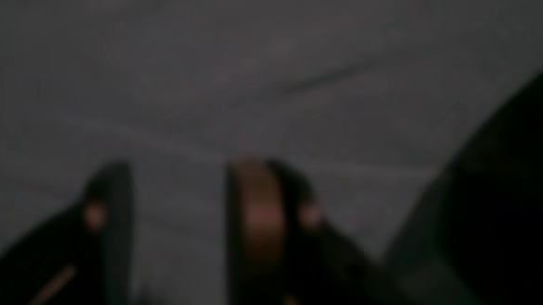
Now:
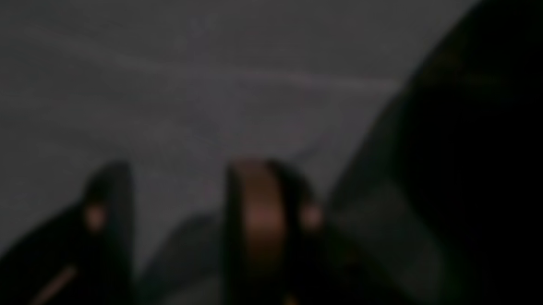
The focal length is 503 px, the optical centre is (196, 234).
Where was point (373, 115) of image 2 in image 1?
[422, 203]
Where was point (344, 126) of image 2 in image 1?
[396, 211]
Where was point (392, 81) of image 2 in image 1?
[438, 173]
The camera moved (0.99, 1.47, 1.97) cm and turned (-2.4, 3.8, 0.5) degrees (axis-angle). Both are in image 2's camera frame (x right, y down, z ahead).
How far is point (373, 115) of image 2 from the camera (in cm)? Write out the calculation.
In image 1: (422, 203)
Lens distortion: small
With the camera's turn undone = (422, 203) rotated by (2.4, -3.8, -0.5) degrees = (383, 181)
Parallax in y = 181 − 115 = 66 px
Pixels from centre = 181 − 234 = -53 px
Depth = (focal length × move down − pixels from centre × move ahead) ÷ parallax = (503 × 1.47 − (-53) × 1.97) ÷ 66 = (739.41 − (-104.41)) ÷ 66 = 843.82 ÷ 66 = 12.8 cm
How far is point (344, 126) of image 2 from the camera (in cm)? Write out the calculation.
In image 1: (396, 211)
Lens distortion: small
With the camera's turn undone = (396, 211) rotated by (2.4, -3.8, -0.5) degrees = (359, 189)
Parallax in y = 189 − 126 = 63 px
Pixels from centre = 189 − 234 = -45 px
Depth = (focal length × move down − pixels from centre × move ahead) ÷ parallax = (503 × 1.47 − (-45) × 1.97) ÷ 63 = (739.41 − (-88.65)) ÷ 63 = 828.06 ÷ 63 = 13.1 cm
